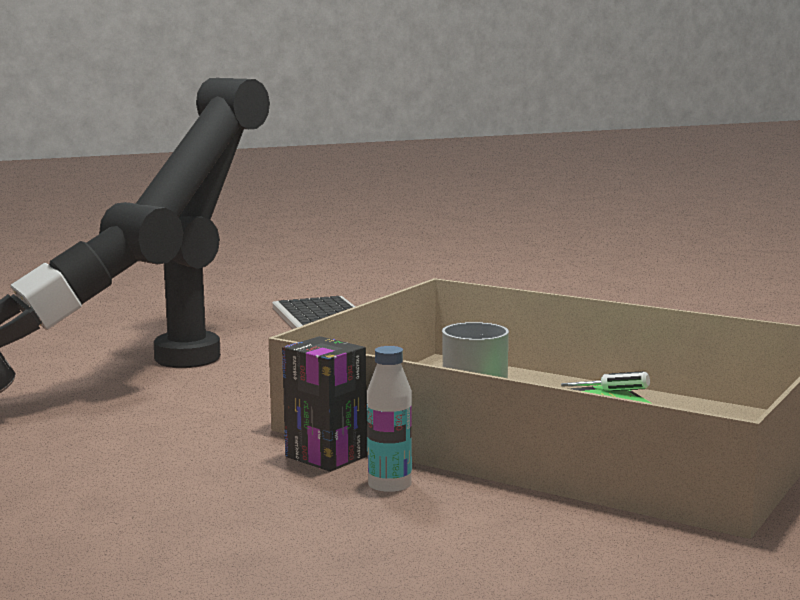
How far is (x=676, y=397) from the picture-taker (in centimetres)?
156.9

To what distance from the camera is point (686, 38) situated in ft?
18.160

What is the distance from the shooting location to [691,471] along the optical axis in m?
1.166

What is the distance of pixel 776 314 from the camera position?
2021mm

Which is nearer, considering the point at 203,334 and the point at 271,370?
the point at 271,370

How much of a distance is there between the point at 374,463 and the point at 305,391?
0.406ft

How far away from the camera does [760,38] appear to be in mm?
5720

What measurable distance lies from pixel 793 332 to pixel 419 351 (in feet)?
1.769

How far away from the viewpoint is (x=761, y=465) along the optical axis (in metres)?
1.148

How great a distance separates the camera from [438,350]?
1776 millimetres

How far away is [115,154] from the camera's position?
4.522m

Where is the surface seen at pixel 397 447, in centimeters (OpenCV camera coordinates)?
(-0.3, 15.9, 125.7)

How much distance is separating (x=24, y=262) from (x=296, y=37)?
2.474m

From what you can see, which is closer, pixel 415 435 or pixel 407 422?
pixel 407 422

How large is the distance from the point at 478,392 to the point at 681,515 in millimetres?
252

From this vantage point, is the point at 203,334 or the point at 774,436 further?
the point at 203,334

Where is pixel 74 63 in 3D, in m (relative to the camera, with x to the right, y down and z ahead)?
(-1.228, -0.892, 4.387)
